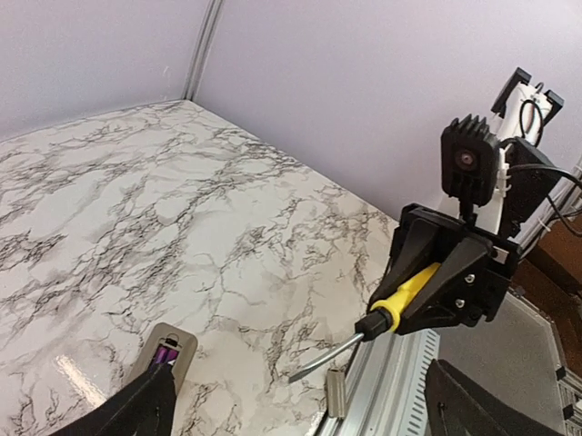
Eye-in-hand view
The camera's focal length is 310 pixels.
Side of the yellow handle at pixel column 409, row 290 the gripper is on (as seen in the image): left
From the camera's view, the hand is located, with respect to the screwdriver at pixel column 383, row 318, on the left.
